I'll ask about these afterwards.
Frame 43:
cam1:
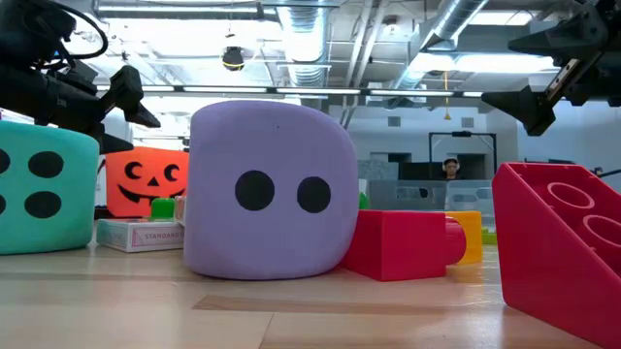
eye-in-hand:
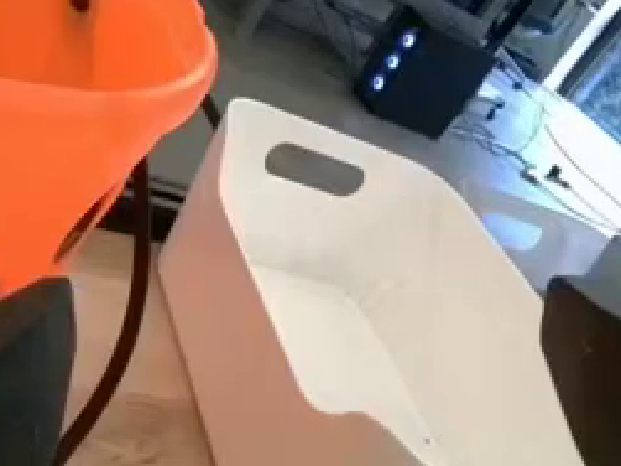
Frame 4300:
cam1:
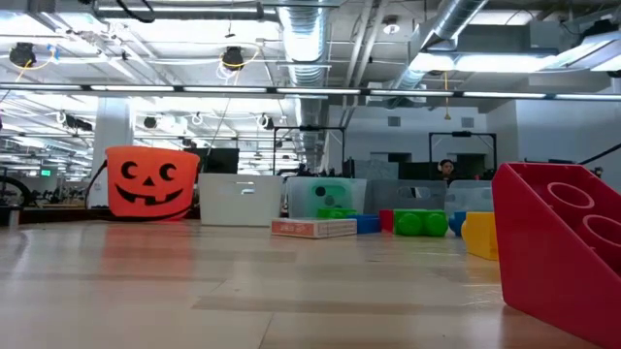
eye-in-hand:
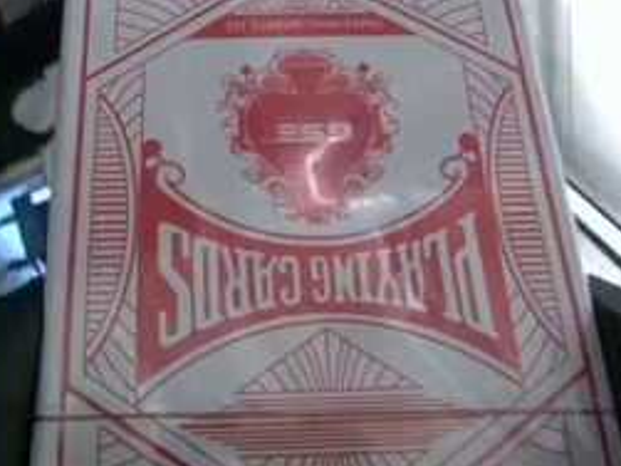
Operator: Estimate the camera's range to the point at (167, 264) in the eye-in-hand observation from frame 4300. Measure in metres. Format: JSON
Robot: {"estimate_m": 0.094}
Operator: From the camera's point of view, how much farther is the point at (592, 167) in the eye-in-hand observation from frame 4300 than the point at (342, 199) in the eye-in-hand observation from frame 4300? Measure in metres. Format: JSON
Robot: {"estimate_m": 3.596}
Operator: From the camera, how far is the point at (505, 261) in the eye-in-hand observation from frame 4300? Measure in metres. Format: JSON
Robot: {"estimate_m": 0.099}
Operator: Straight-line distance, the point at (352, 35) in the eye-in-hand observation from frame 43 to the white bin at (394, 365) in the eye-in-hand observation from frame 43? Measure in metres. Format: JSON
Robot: {"estimate_m": 4.154}
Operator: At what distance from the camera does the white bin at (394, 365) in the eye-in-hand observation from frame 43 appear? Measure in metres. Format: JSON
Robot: {"estimate_m": 0.408}
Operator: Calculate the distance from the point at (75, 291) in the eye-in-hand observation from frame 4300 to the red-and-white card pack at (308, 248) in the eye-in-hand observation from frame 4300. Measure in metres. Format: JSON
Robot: {"estimate_m": 0.028}
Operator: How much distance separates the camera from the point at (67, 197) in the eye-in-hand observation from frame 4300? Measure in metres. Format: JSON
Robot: {"estimate_m": 0.097}
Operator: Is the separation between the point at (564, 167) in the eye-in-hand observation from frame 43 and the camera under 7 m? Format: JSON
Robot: {"estimate": true}
